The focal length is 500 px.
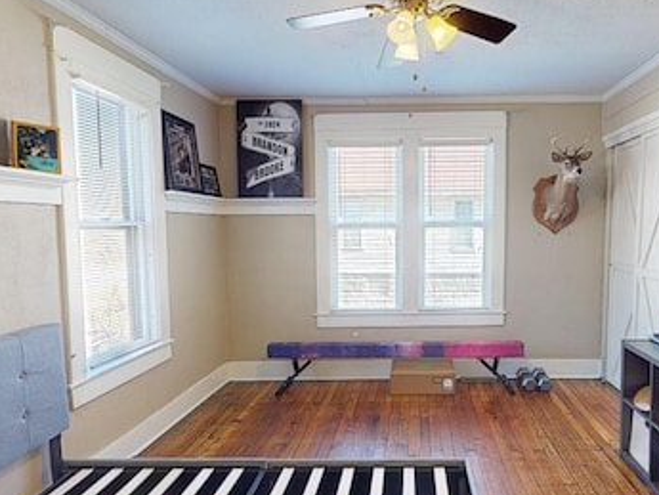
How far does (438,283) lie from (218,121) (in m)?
2.49

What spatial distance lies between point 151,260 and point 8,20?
61.8 inches

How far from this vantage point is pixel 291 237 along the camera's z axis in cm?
471

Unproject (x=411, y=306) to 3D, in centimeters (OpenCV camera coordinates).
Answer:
(79, 55, 454)

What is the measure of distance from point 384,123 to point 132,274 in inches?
94.0

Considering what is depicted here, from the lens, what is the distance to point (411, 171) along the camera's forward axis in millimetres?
4462

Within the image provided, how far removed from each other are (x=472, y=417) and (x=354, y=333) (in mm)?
1442

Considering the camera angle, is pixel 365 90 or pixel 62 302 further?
pixel 365 90

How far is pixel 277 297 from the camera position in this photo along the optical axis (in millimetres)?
4759

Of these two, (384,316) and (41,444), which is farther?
(384,316)

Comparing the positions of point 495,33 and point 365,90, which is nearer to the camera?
point 495,33

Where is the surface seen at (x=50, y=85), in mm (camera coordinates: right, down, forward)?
(-1320, -789, 2702)

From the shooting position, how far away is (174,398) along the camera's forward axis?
12.6ft

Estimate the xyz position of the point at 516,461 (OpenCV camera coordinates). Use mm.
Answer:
(1144, 1298, 2849)

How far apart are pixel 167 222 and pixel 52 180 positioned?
123 centimetres

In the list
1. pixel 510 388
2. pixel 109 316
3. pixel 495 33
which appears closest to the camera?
pixel 495 33

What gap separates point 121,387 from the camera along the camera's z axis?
3.19 m

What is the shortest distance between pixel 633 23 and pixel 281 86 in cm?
264

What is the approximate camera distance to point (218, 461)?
93.1 inches

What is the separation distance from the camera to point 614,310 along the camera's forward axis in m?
3.99

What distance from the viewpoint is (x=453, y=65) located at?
3.47 metres

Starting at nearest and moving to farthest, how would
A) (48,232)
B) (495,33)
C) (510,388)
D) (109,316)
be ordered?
(495,33) < (48,232) < (109,316) < (510,388)

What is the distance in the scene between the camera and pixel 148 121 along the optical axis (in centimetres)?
357
